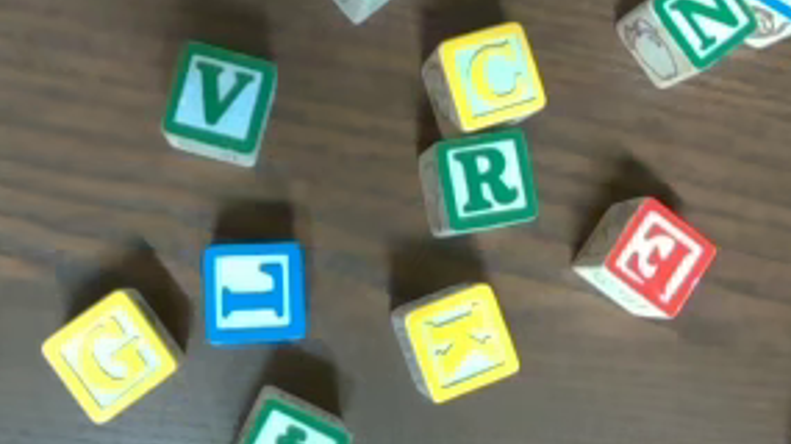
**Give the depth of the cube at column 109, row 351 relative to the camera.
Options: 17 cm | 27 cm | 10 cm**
27 cm

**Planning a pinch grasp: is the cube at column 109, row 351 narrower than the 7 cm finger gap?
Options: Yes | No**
Yes

